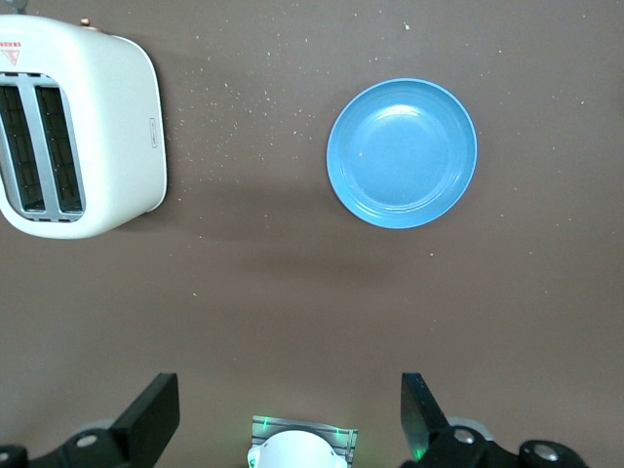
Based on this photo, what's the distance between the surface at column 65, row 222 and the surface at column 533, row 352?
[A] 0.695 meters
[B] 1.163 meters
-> A
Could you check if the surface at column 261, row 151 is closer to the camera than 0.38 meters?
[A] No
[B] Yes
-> A
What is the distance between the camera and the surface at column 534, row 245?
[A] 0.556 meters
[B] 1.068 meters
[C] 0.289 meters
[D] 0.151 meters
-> A
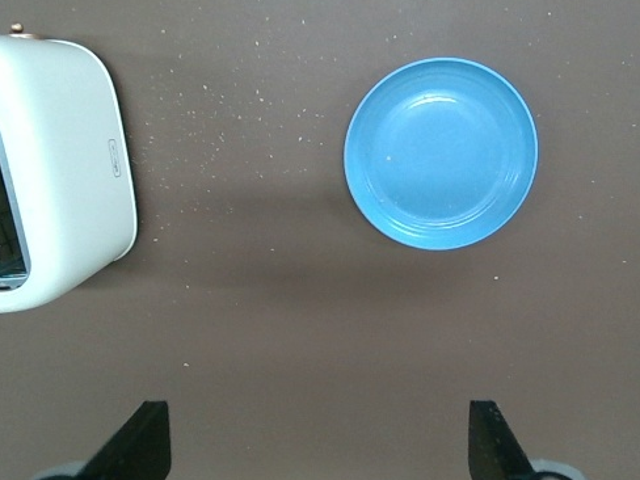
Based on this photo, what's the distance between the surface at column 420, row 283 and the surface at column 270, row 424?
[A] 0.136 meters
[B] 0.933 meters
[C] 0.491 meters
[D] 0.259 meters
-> D
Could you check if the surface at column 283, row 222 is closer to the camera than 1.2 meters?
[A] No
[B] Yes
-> B
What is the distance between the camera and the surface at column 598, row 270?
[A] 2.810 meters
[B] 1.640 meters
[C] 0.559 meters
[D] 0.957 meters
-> C
